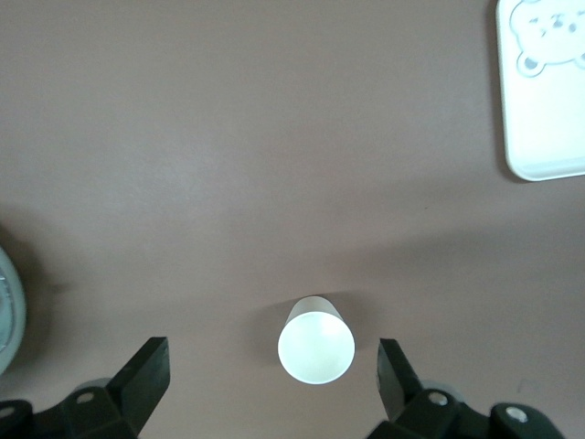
Q: depth from camera for the cup at (315, 338)
Give it in centimeters. Format: JSON
A: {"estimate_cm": 34.7}
Q: Am I right that the point at (152, 405) is closer to the camera than the point at (366, 236), or not? Format: JSON
A: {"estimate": true}
Q: How far from the cup at (315, 338) is the point at (398, 129)? Give it in centimeters. Format: JSON
A: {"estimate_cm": 25.0}
Q: Estimate how far from the lens the point at (165, 252) is. Give it in centimeters. Format: JSON
A: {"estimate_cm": 43.2}
Q: Checking: how far is the point at (548, 147) from my camera right now? Give it in centimeters. Format: JSON
A: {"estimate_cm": 40.4}
Q: What depth does the camera see the point at (521, 293) at? Give it in centimeters. Format: JSON
A: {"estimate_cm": 42.7}
Q: what depth is the point at (48, 422) at
Give it in centimeters. Format: JSON
A: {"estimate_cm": 10.0}
Q: Is the point at (398, 129) less than 80 centimeters out from the lens? Format: JSON
A: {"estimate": true}
